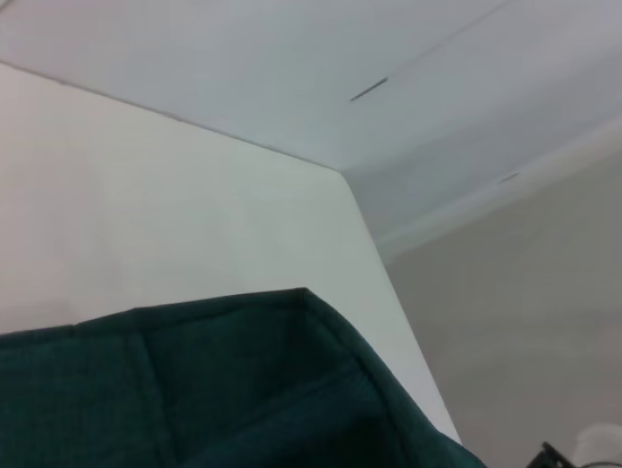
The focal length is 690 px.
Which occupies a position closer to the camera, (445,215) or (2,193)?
(2,193)

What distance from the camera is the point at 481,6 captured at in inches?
24.17

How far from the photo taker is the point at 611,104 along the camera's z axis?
3.561 feet

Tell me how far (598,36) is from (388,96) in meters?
0.254

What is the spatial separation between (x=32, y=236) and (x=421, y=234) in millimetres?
1231

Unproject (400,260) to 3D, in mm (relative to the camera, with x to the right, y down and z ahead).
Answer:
(219, 65, 1693)

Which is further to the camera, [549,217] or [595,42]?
[549,217]

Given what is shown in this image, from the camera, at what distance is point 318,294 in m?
0.706

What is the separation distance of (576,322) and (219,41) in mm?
1281

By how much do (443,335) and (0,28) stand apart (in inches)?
55.39

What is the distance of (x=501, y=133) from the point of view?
3.375 feet

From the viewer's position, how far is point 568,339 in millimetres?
1568

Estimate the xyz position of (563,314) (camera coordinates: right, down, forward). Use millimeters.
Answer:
(567, 182, 1567)

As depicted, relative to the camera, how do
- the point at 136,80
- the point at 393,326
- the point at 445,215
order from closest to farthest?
the point at 136,80
the point at 393,326
the point at 445,215

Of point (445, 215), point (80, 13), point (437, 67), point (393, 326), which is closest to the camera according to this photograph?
point (80, 13)

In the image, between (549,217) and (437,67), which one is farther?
(549,217)

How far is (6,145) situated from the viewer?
41.6cm

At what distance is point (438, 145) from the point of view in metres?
0.975

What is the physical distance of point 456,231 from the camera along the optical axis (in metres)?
1.637

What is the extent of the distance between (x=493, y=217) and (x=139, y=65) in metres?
1.232

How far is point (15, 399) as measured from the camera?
0.973ft

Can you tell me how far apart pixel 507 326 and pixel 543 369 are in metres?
0.123

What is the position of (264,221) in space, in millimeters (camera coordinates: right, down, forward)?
(-45, -13, 672)
